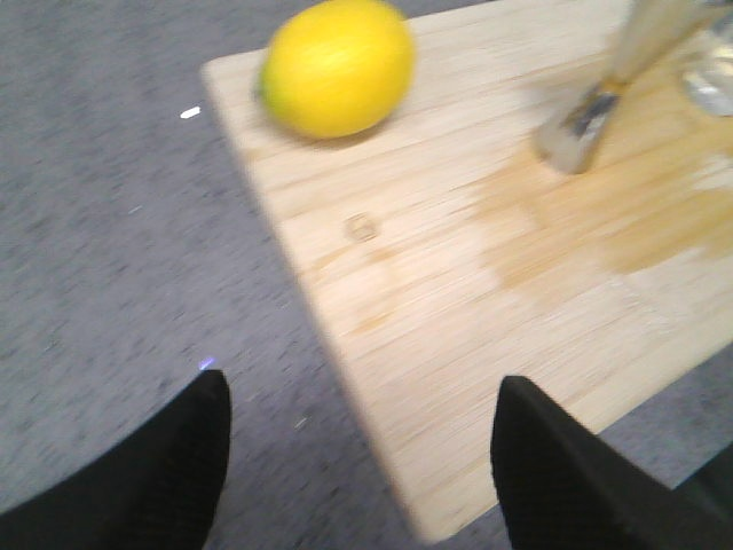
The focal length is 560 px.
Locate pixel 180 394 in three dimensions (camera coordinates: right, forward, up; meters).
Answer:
(-0.033, 0.100, -0.025)

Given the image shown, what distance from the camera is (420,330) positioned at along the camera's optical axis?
266 millimetres

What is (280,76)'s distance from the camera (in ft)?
0.89

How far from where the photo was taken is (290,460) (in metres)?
0.24

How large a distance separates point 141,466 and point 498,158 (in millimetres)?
293

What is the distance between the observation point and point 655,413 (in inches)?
10.81

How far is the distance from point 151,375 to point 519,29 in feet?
1.09

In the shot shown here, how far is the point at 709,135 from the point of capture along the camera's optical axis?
15.11 inches

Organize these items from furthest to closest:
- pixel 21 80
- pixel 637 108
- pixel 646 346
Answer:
pixel 637 108 > pixel 21 80 > pixel 646 346

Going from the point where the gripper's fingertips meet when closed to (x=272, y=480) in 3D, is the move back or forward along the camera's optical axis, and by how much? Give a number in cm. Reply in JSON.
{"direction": "forward", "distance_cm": 12.0}

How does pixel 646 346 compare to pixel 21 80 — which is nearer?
pixel 646 346

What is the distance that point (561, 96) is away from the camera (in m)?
0.38

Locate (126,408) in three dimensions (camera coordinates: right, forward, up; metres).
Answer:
(-0.102, 0.240, -0.066)

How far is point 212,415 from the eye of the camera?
3.79 inches

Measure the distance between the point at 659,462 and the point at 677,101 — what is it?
0.26 metres

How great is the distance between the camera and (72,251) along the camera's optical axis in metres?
0.27

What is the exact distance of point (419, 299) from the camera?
0.28 m

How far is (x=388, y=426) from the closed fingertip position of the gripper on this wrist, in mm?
131

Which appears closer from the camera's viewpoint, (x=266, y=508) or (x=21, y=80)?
(x=266, y=508)

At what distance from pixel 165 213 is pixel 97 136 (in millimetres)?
63

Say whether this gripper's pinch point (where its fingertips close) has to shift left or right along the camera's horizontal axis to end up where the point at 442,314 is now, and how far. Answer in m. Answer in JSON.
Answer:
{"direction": "right", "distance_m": 0.037}

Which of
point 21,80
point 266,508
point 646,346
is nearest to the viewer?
point 266,508

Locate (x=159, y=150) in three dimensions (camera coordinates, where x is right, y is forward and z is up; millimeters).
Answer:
(-114, 313, 56)

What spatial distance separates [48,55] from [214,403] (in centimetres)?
31.9

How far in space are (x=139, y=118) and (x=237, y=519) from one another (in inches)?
8.66

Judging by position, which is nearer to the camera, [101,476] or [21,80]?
[101,476]

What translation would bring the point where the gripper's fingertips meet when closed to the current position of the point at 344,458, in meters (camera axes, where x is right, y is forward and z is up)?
(-0.010, 0.130, -0.057)
